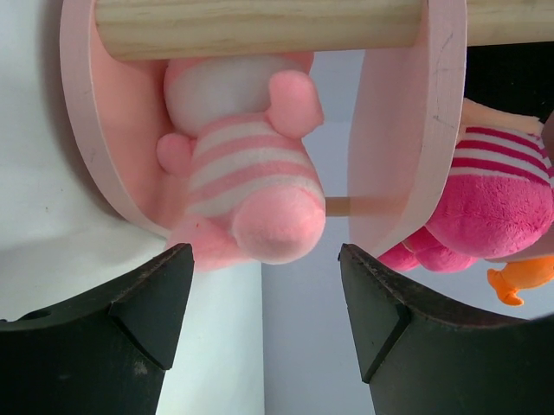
I want to know how far the point at (228,43) is from the camera. Reply in plain English. That's 163 millimeters.
Are the camera and the point at (512,185) separated by more than 350 millimeters? no
what is distance of the point at (23,95) to the camera
Reply in plain English. 146 millimeters or so.
Distance of the point at (221,73) from the lens? Reply in plain English. 185 millimeters.
